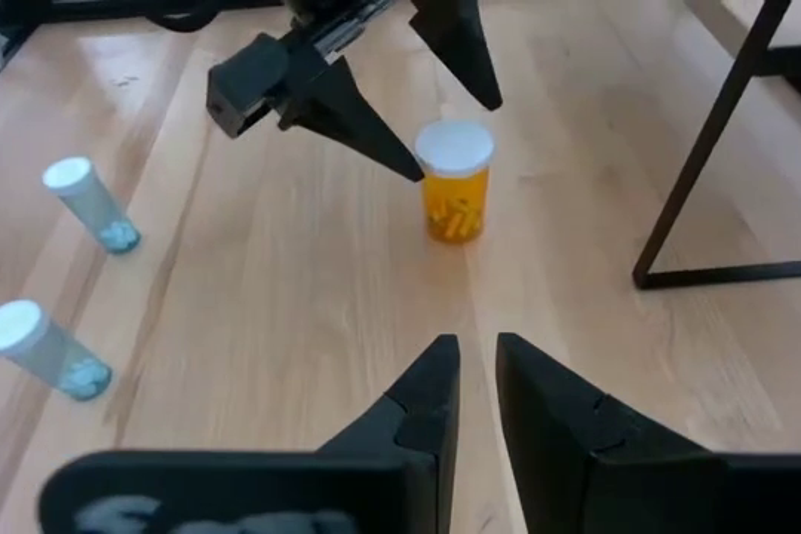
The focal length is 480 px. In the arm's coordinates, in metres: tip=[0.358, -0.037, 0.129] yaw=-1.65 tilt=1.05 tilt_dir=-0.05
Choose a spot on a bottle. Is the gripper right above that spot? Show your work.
Bottle: at (20, 334)
Spot straight below the gripper: (468, 506)
Offset right in the picture ≈ -0.195 m
Offset up in the picture ≈ 0.056 m
Picture right, in the arm's axes = (cos(yaw), sin(yaw)) = (cos(-1.65), sin(-1.65)) = (-0.079, -0.997)
Picture up, in the arm's axes = (-sin(yaw), cos(yaw)) = (0.997, -0.079)
Move = offset right · picture right + offset up · picture up = -0.195 · (-0.079, -0.997) + 0.056 · (0.997, -0.079) = (0.071, 0.190) m
Target = tip + move = (0.358, -0.037) + (0.071, 0.190) = (0.429, 0.153) m
Length of the move = √(0.071² + 0.190²) = 0.203 m
Lined up (within 0.02 m)? 0.203 ≥ 0.02, so no
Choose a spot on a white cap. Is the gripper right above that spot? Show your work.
White cap: at (454, 146)
Spot straight below the gripper: (468, 506)
Offset right in the picture ≈ 0.000 m
Offset up in the picture ≈ 0.170 m
Picture right, in the arm's axes = (cos(yaw), sin(yaw)) = (cos(-1.65), sin(-1.65)) = (-0.079, -0.997)
Picture up, in the arm's axes = (-sin(yaw), cos(yaw)) = (0.997, -0.079)
Move = offset right · picture right + offset up · picture up = 0.000 · (-0.079, -0.997) + 0.170 · (0.997, -0.079) = (0.169, -0.013) m
Target = tip + move = (0.358, -0.037) + (0.169, -0.013) = (0.527, -0.050) m
Length of the move = √(0.169² + (-0.013)²) = 0.169 m
Lined up (within 0.02 m)? 0.169 ≥ 0.02, so no
